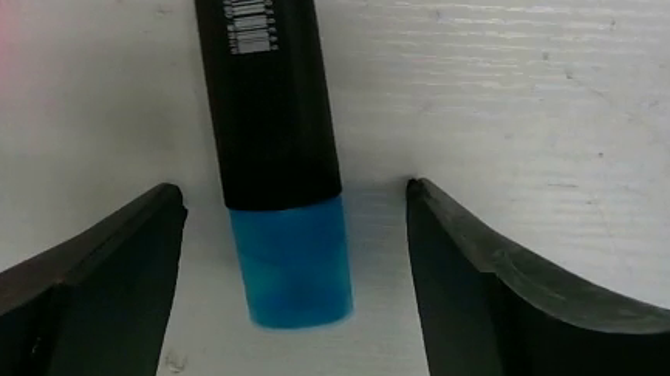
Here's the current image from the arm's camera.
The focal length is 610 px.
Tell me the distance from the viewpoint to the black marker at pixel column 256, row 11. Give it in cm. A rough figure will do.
13

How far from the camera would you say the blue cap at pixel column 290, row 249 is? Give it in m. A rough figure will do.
0.14

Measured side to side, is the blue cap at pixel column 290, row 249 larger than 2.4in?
No

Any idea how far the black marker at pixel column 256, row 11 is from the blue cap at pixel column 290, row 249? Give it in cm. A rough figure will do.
5

